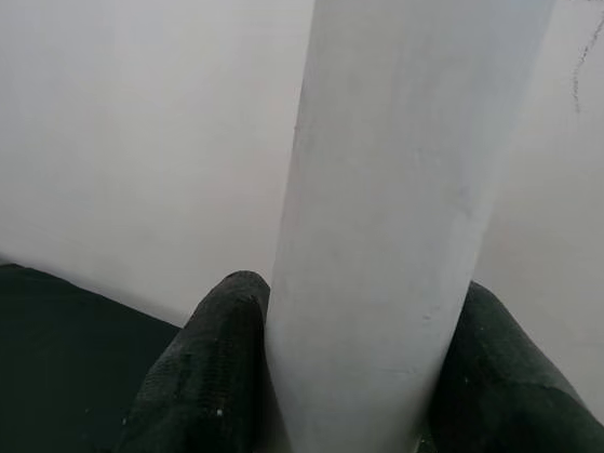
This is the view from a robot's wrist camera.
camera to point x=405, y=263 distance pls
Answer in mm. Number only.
62
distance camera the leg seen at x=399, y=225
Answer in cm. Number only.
6.0
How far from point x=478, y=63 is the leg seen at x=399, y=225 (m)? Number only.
0.023
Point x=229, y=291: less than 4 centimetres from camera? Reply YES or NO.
NO.
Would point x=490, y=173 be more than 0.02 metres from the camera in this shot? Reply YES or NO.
YES.
